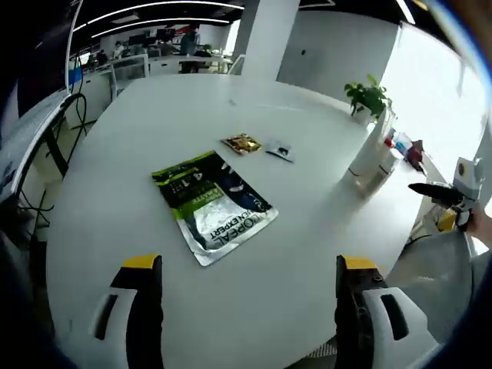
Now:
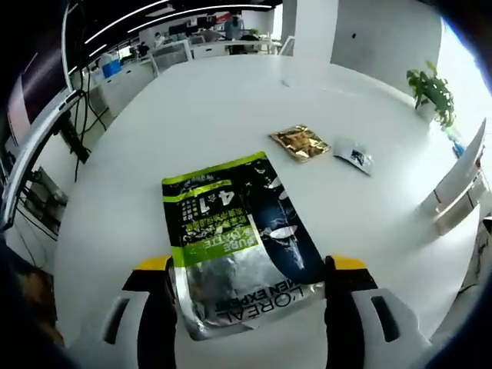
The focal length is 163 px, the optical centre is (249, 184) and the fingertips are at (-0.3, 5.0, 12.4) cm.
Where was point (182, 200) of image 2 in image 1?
[169, 182]
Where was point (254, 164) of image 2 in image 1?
[210, 157]
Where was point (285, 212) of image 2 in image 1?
[235, 178]
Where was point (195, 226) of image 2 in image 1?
[183, 194]
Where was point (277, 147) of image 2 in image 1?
[227, 147]
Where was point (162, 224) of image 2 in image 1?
[159, 198]
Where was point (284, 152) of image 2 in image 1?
[231, 150]
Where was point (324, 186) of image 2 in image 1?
[259, 168]
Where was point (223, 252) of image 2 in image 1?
[205, 203]
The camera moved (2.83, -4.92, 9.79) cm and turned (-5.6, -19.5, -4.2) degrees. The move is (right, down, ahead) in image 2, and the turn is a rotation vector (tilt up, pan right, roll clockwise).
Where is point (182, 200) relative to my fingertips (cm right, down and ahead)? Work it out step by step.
Match in image 1: (169, 182)
Lens distortion: too large to triangulate
Depth by eye ~ 15.0 cm
Right of the camera ~ -6.6 cm
Down from the camera ~ 1.5 cm
From the fingertips = (right, down, depth) - fingertips = (-6.6, 1.5, 15.0) - (-0.3, 5.0, 12.4) = (-6.3, -3.5, 2.6) cm
Would closing now pinch that exact spot? no
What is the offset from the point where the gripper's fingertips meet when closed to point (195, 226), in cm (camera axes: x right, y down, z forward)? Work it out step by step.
Match in image 1: (183, 194)
Lens distortion: small
With the camera's turn undone = (183, 194) rotated by (5.6, 19.5, 4.2) degrees = (242, 175)
Parallax in y = 175 - 226 = -51 px
Pixels from centre = 175 - 184 = -9 px
Depth = (focal length * move down - pixels from centre * move ahead) / parallax = (163 * (-4.92) - (-9) * 9.79) / (-51) = (-801.96 - (-88.11)) / (-51) = -713.85 / (-51) = 14.0 cm
Right of the camera ~ -4.9 cm
Down from the camera ~ 3.8 cm
From the fingertips = (right, down, depth) - fingertips = (-4.9, 3.8, 14.0) - (-0.3, 5.0, 12.4) = (-4.6, -1.2, 1.6) cm
Would closing now pinch that exact spot? no
